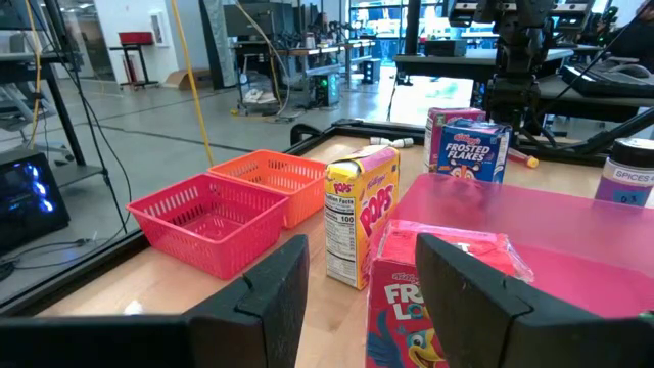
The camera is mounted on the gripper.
* **lateral gap from the fingertips to the orange bin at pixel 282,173 (inches):** left by 3.3
* **range to the yellow box at pixel 362,178 (inches):** 10.9
* **hand lateral shift for the yellow box at pixel 362,178 (inches):** right by 0.6
* **approach-axis distance from the jaw tips to the orange bin (inches):** 15.4
* **the blue cereal box at pixel 473,151 lateral displacement from the jaws (inches):** right by 6.3
* **gripper advance to level with the blue cereal box at pixel 473,151 (inches):** 11.4
